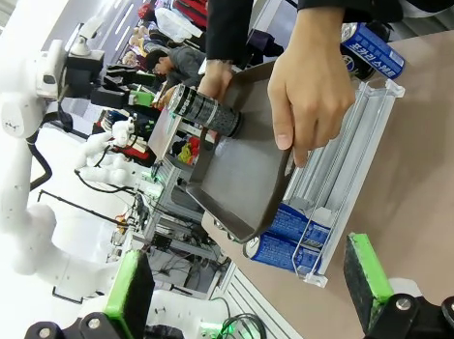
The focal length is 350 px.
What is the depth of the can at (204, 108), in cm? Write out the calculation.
Physical span ≈ 5.5 cm
Edge pixels: (198, 124), (210, 98)
Span in the image = √((210 - 198)² + (124 - 98)²) = 29 px
Depth = focal length × physical span / span in the image = 350 × 5.5 / 29 = 66.4 cm
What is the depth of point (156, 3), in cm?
412.6
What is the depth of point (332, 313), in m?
0.523
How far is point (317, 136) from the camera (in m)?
0.413
